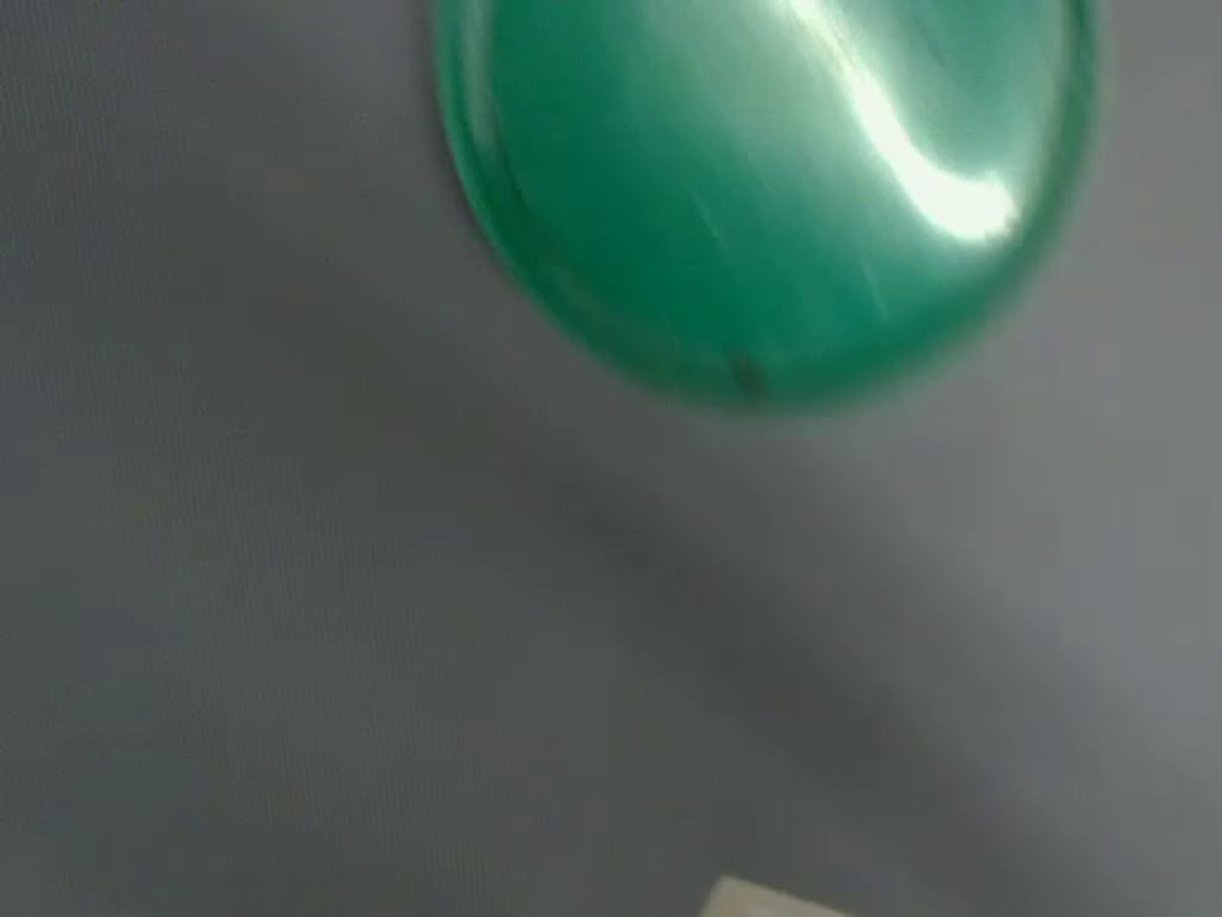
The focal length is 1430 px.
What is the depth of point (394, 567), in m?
0.223
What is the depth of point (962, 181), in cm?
20.5
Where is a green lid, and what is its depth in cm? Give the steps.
Location: (766, 200)
Endpoints: (472, 204), (1062, 204)
Size in the image = 1062 - 472 = 590 px
True size ≈ 8.4 cm
Distance = focal length * true size / size in the image = 1430 * 8.4 / 590 = 20.4 cm
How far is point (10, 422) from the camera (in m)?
0.214
